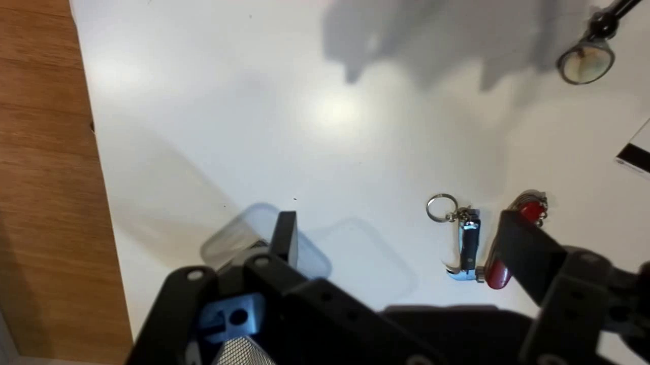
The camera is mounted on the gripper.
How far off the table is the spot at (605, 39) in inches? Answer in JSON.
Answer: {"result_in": 0.0}
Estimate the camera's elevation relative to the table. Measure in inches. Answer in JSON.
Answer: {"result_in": 11.2}
